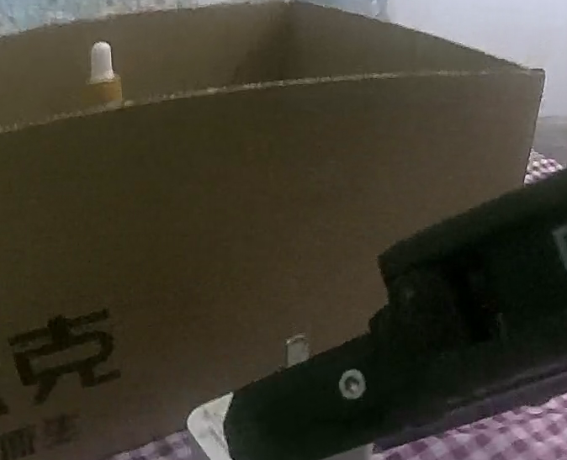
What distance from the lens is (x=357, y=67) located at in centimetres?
31.3

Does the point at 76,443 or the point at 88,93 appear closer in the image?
the point at 76,443

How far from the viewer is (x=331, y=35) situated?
0.34 metres

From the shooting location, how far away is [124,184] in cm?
16.8

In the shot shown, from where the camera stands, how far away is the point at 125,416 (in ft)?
0.64

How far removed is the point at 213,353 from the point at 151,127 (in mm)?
78

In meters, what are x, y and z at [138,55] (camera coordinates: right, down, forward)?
(-0.092, -0.109, 0.375)

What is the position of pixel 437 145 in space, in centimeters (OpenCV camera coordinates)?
(5.0, -2.9, 20.7)

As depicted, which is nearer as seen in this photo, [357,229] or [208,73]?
[357,229]

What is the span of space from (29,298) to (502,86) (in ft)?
0.54

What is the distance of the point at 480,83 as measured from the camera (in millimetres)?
203

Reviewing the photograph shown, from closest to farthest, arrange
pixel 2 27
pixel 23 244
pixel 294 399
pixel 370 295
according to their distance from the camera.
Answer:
pixel 294 399 → pixel 23 244 → pixel 370 295 → pixel 2 27

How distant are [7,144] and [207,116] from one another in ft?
0.18

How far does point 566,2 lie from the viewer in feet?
6.94

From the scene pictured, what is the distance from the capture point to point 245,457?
124 mm

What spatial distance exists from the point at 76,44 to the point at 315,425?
0.32m

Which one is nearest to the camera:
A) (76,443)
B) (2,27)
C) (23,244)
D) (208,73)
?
(23,244)

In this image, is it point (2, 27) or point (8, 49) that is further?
point (2, 27)

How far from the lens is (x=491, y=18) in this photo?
197.5 centimetres

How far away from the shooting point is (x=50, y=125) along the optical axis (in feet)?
0.50

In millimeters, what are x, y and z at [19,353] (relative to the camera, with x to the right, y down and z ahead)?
(-78, 31, 170)

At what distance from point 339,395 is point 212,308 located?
9.7 centimetres

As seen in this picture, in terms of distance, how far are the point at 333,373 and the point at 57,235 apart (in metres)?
0.10
